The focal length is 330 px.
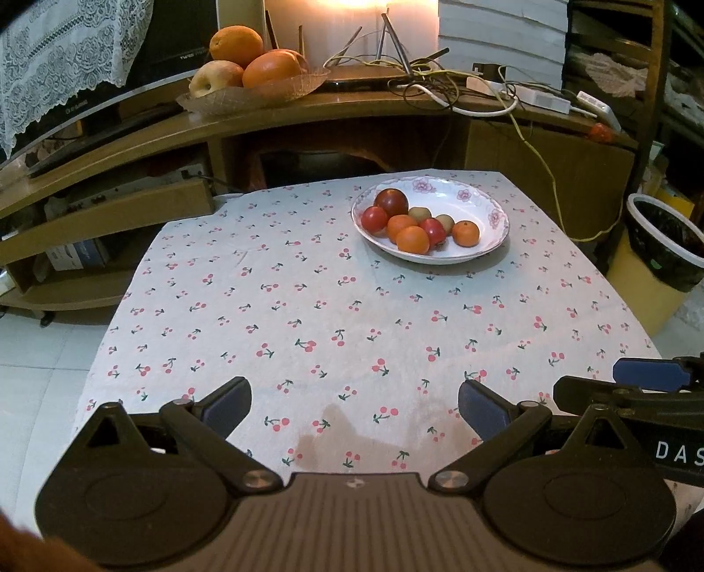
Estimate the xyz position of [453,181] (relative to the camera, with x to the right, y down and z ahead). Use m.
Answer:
(0.135, -0.167, 0.410)

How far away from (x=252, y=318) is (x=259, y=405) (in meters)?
0.095

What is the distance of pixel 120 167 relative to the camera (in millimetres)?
463

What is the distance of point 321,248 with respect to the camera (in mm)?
375

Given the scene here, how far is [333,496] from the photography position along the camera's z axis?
55 millimetres

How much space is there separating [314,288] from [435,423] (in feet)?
0.587

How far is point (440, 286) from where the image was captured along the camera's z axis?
0.322 metres

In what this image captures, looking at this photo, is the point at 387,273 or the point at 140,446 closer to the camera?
the point at 140,446

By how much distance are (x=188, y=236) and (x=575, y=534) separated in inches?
19.15

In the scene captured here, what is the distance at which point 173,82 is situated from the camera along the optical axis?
0.476 metres

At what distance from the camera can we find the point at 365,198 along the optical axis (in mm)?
395

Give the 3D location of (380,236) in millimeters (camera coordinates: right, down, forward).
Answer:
(30, -77, 365)

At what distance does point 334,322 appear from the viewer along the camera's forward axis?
297 millimetres

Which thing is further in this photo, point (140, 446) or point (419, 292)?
point (419, 292)

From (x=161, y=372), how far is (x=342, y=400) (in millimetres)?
166

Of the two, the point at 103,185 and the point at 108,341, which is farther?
the point at 103,185

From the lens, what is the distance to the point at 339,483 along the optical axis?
59mm

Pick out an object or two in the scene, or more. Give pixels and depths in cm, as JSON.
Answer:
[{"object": "fruit bowl", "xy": [493, 247], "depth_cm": 30.7}]
